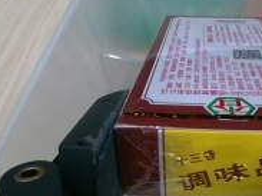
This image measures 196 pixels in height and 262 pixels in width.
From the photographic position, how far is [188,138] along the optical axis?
0.240ft

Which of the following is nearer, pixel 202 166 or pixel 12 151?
pixel 202 166

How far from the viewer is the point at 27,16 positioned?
0.292m

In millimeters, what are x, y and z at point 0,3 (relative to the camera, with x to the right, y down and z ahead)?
(-112, -84, 303)

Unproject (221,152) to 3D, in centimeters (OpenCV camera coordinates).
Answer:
(2.2, 1.3, 7.3)

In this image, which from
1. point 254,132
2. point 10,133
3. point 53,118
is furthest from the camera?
point 53,118

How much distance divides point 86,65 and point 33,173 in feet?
0.393

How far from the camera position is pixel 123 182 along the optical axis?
8.5 centimetres

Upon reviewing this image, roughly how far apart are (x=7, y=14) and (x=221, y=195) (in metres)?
0.269

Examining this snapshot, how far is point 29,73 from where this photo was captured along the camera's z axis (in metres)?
0.261

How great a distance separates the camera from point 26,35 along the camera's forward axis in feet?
0.924

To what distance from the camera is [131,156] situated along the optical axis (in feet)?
0.262

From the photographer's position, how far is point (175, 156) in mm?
77

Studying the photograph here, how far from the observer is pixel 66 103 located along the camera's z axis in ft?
0.571

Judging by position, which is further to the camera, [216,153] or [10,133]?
[10,133]

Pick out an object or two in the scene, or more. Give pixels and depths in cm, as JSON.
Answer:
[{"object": "dark red seasoning box", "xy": [229, 109], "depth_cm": 7.8}]

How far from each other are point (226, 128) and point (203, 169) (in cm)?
1.3

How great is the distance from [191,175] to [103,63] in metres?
0.130
